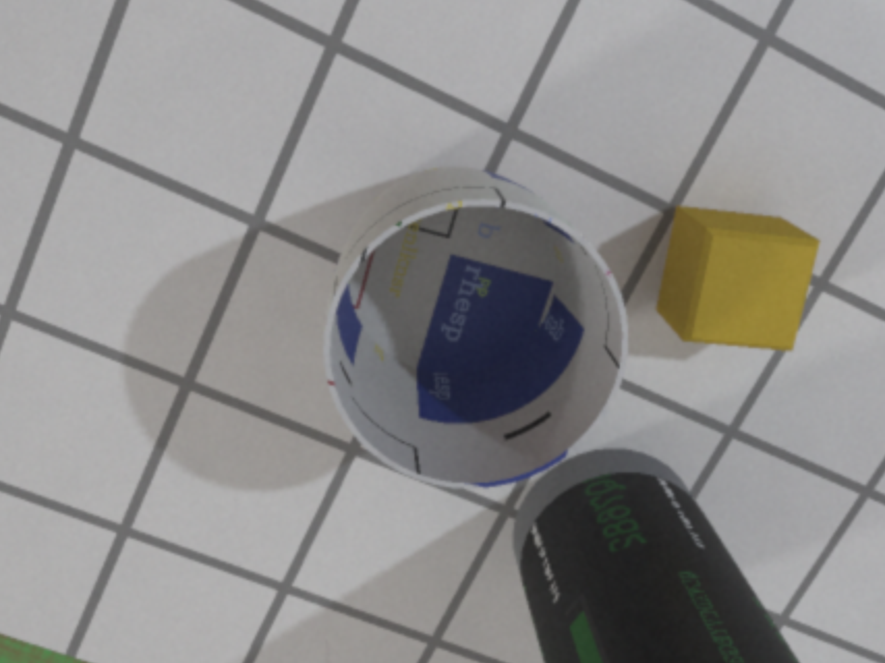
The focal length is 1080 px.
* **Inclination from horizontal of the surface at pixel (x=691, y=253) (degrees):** 89
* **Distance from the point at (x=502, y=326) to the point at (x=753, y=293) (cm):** 6.3
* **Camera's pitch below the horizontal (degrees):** 71
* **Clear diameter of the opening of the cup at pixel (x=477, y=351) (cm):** 5.9
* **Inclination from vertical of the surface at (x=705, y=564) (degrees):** 0
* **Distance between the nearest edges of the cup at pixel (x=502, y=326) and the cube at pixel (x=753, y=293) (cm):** 2.4
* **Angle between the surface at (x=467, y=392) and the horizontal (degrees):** 83
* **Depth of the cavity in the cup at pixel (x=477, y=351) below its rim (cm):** 5.6
